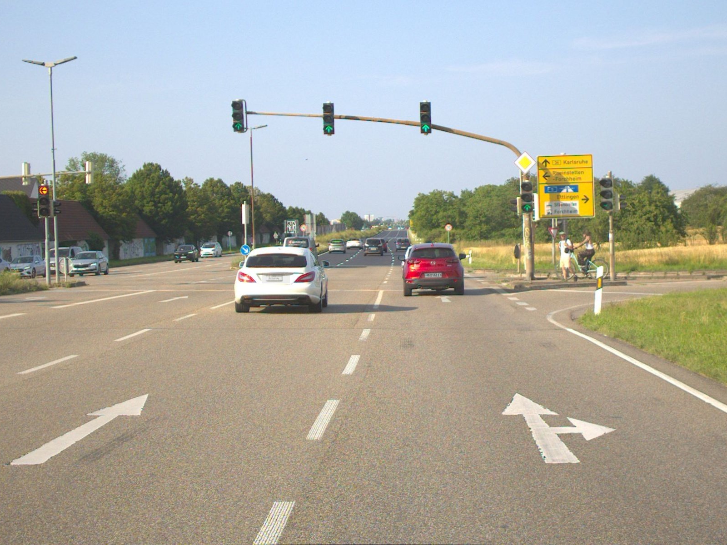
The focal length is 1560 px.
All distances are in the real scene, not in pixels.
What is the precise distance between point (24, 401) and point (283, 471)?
5.15 m

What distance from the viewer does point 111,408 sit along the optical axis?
13.9 m

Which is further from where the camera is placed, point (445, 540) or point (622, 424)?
point (622, 424)

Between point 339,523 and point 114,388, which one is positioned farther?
point 114,388

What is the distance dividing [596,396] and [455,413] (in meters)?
1.92

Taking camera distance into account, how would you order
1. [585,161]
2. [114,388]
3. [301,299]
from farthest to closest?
[585,161] > [301,299] > [114,388]

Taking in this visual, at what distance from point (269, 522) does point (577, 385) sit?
8.23 m

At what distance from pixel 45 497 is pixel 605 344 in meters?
14.0

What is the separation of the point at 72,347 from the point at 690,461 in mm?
13323

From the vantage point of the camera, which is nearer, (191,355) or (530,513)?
(530,513)

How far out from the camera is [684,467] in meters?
10.3

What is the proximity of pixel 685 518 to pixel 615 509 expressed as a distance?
0.55 meters

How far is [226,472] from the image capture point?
10.2 m

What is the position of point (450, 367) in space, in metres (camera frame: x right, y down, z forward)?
(1.03, 1.11, 18.43)

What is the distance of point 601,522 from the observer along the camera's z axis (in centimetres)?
835

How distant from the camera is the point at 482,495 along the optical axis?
9325 millimetres

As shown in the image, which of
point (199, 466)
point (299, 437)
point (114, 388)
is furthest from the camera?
point (114, 388)

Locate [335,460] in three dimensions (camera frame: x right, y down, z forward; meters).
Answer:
(-0.19, 1.28, 10.67)

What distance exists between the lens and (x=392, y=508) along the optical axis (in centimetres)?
885

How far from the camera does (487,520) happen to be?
8.46 m

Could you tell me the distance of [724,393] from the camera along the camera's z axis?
49.5 ft

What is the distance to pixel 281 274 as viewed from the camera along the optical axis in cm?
3222

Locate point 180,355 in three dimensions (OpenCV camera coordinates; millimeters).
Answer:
(-2402, 1083, 20435)
